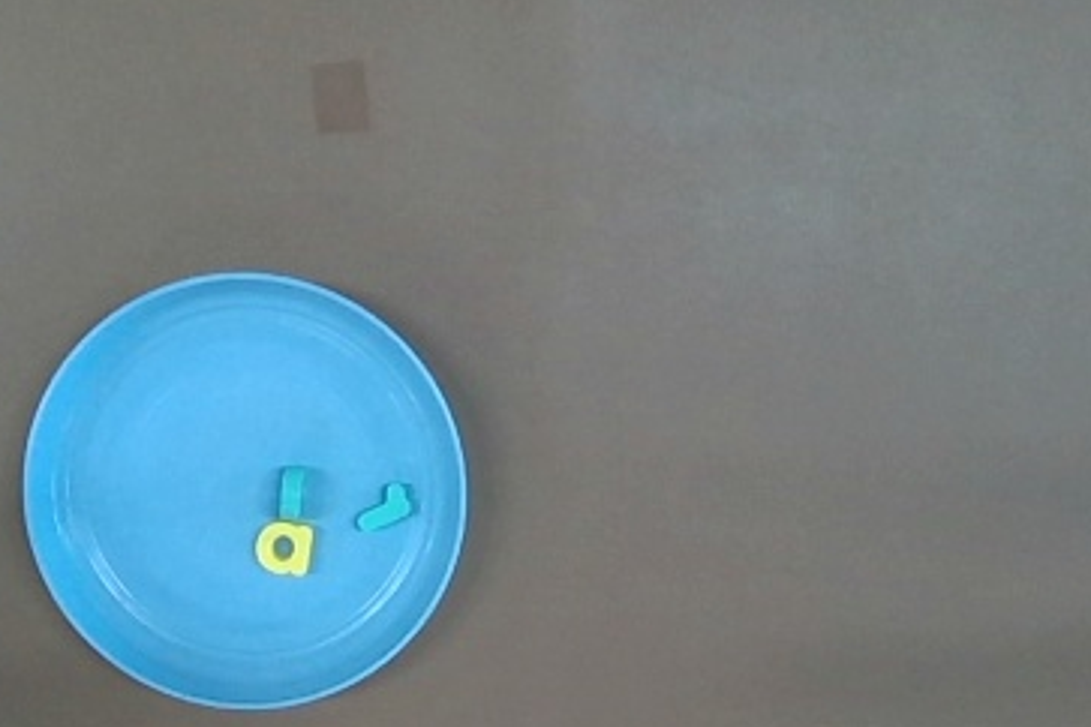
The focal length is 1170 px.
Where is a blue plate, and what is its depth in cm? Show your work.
Position in the image: (223, 383)
Endpoints: (25, 491), (467, 491)
Size in the image = 467 - 25 = 442 px
Actual size ≈ 19.7 cm
Depth = focal length * actual size / size in the image = 1170 * 19.7 / 442 = 52.1 cm
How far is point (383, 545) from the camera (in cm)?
54.5
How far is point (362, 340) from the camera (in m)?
0.522
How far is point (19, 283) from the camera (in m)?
0.524
